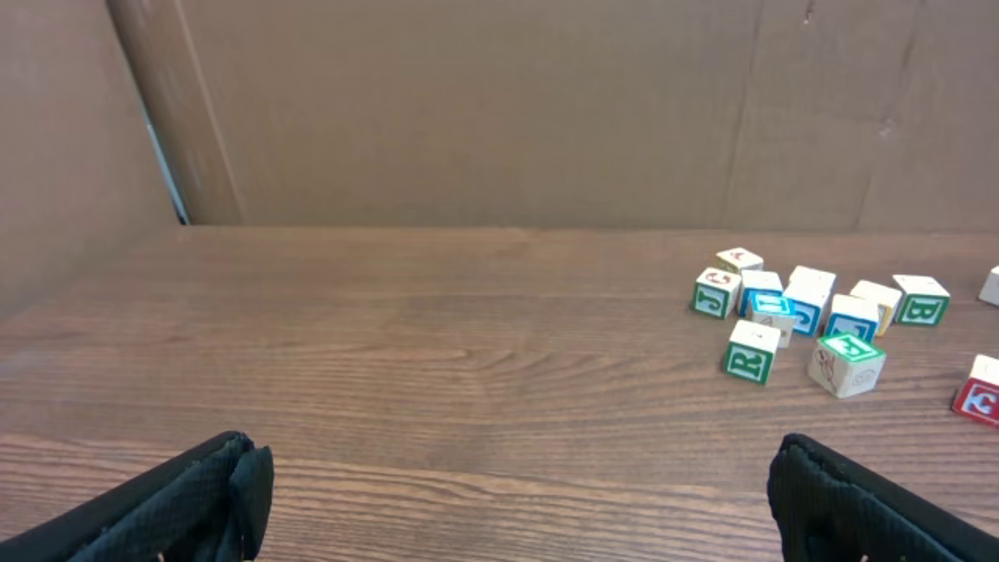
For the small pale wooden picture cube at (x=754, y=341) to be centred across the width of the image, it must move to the left.
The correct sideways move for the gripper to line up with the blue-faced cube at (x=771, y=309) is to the right.
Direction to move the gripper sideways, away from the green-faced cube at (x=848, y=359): left.
